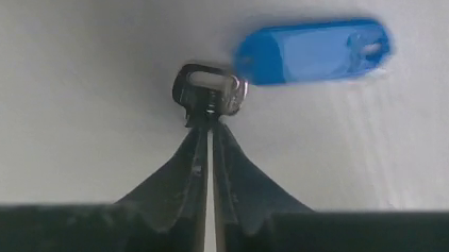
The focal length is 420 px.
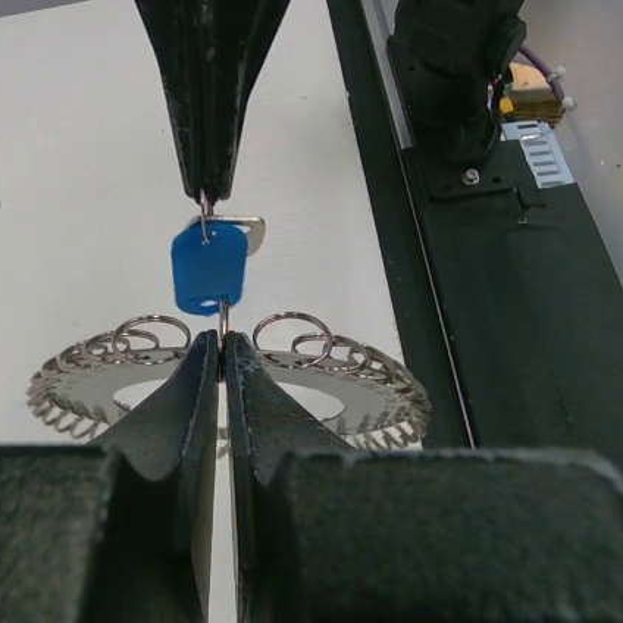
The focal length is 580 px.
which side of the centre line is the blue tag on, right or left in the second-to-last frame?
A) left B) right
B) right
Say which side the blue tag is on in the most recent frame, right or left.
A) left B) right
A) left
